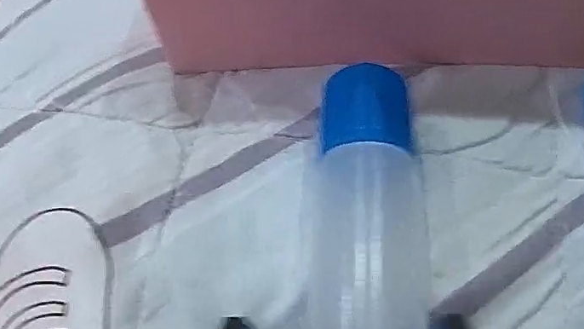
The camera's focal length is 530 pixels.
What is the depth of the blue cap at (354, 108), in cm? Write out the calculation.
Physical size ~ 2.2 cm
Edge pixels: (322, 108), (409, 108)
Apparent size = 409 - 322 = 87 px
Depth = focal length * physical size / apparent size = 530 * 2.2 / 87 = 13.4 cm
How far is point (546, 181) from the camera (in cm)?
14.0
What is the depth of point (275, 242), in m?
0.13
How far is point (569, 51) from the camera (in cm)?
15.6
